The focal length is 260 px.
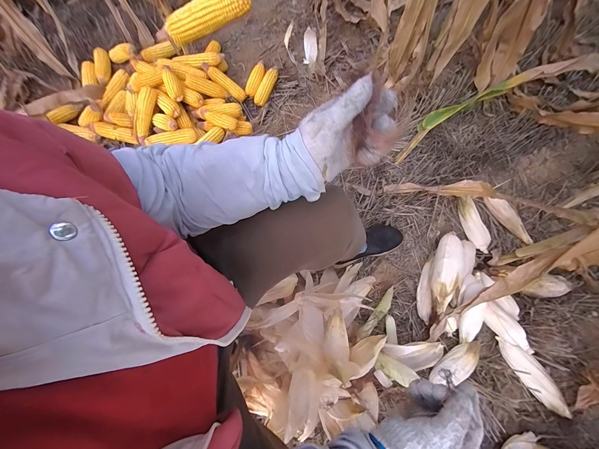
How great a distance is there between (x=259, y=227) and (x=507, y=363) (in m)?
0.80

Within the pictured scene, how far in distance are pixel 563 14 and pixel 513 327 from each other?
127.4 cm

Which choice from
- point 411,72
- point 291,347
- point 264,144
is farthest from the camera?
point 411,72

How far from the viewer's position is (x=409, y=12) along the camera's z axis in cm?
71.2

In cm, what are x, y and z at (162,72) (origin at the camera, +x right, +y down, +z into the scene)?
(-48.1, -53.5, 93.1)

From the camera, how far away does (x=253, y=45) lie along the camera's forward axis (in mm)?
1129

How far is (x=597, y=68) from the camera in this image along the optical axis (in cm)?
97.3

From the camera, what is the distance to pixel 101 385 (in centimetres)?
19.1

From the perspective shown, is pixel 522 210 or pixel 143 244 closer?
pixel 143 244

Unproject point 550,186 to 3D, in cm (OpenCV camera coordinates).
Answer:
(90.9, -13.8, 95.6)

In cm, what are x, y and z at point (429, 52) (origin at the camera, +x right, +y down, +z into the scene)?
(51.7, -68.5, 105.1)

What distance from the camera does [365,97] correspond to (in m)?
0.29

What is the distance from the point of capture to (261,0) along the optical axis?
1.24m

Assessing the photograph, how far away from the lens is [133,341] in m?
0.16

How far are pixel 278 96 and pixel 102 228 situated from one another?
1111 mm

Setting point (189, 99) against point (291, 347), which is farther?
point (189, 99)

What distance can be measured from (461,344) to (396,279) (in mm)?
241

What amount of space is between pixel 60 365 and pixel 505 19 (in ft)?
4.02

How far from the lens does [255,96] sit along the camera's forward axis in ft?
3.56

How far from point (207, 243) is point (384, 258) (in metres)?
0.61

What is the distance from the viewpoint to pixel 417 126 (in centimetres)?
100.0

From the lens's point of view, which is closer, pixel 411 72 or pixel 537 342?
pixel 537 342

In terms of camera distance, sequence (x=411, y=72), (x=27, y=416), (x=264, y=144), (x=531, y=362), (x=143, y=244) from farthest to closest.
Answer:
(x=411, y=72) > (x=531, y=362) > (x=264, y=144) > (x=143, y=244) > (x=27, y=416)
